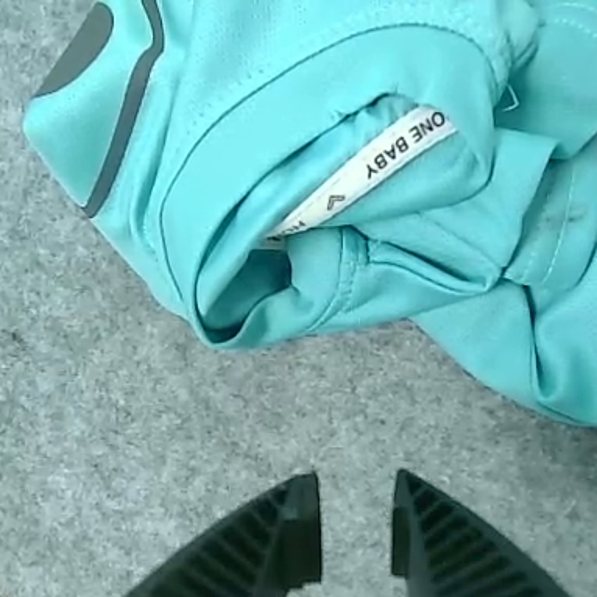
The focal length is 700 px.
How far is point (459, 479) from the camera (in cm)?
21.8
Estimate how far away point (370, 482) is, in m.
0.22
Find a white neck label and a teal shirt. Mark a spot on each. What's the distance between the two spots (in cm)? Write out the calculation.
White neck label: at (421, 128), depth ≈ 17.1 cm
Teal shirt: at (186, 120), depth ≈ 18.3 cm
Difference across the image ≈ 6.0 cm
Depth difference = 18.3 - 17.1 = 1.2 cm
Straight-line distance = √(difference across the image² + depth difference²) = √(6.0² + 1.2²) = 6.1 cm
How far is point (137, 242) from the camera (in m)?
0.20
